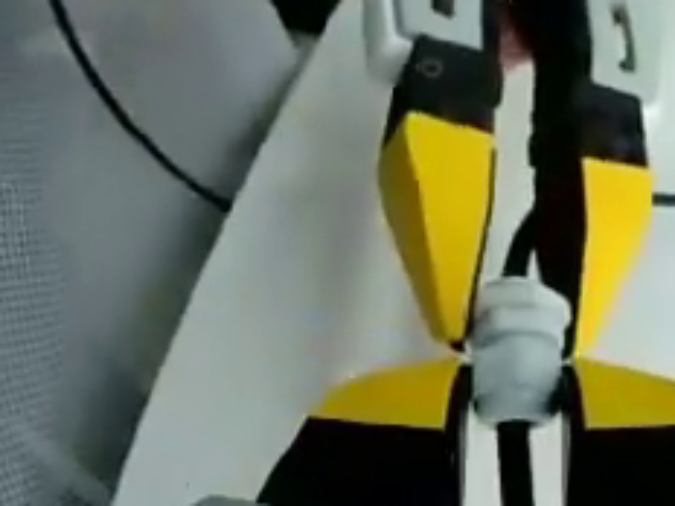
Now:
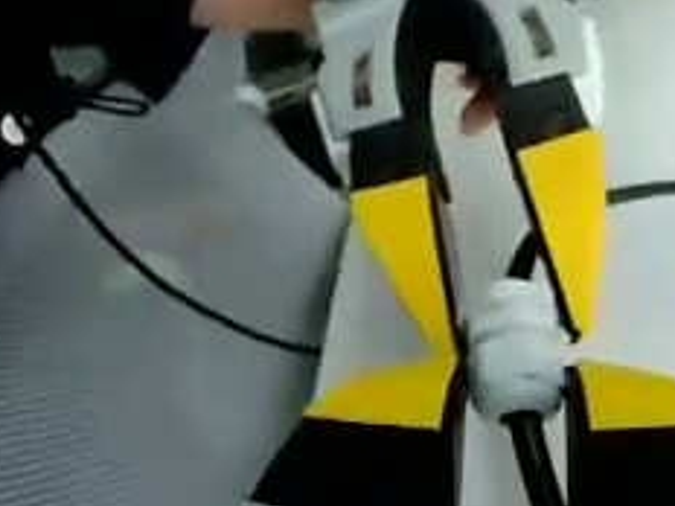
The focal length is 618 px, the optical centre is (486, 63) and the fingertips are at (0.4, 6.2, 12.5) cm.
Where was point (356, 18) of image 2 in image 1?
out of view
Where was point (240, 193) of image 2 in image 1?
[196, 4]
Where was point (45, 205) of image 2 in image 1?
out of view
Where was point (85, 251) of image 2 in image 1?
[23, 16]
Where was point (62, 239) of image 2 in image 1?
out of view
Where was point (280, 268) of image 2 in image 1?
[215, 100]
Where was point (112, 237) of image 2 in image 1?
[60, 8]
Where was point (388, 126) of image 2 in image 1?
[463, 52]
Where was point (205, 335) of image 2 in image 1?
[115, 144]
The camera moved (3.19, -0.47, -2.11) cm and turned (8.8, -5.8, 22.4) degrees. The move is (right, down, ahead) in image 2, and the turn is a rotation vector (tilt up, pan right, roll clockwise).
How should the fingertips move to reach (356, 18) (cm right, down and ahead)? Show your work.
Match in image 1: out of view, so can't triangulate
Depth ≈ 19.7 cm
Right of the camera = (x − centre x) × depth ÷ focal length = (356 − 486) × 19.7 ÷ 618 = -4.1 cm
Down from the camera = (y − centre y) × depth ÷ focal length = (18 − 63) × 19.7 ÷ 618 = -1.4 cm
From the fingertips = (right, down, depth) − fingertips = (-4.1, -1.4, 19.7) − (0.4, 6.2, 12.5) = (-4.5, -7.6, 7.2) cm
Is that point where the fingertips would close? no
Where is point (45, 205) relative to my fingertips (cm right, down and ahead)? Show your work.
Match in image 1: out of view, so can't triangulate
Depth ≈ 22.8 cm
Right of the camera ≈ -20.5 cm
Down from the camera ≈ 6.6 cm
From the fingertips = (right, down, depth) − fingertips = (-20.5, 6.6, 22.8) − (0.4, 6.2, 12.5) = (-20.9, 0.4, 10.3) cm
Is that point where the fingertips would close? no
